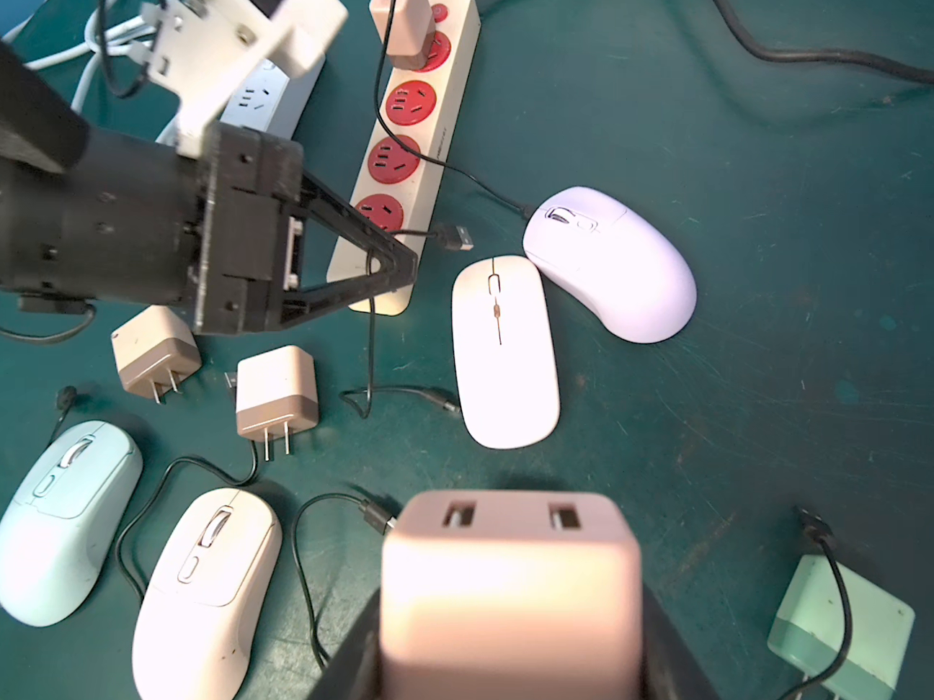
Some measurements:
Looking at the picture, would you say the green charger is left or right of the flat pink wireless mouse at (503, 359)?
right
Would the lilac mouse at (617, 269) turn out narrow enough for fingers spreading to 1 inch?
no
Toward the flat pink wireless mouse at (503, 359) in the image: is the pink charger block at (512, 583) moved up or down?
up
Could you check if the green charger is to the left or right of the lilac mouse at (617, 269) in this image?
right
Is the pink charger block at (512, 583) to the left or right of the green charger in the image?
left
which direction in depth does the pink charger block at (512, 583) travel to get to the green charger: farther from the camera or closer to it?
farther
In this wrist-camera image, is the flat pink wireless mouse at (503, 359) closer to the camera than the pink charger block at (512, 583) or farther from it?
farther
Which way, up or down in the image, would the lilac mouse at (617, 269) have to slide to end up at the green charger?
down
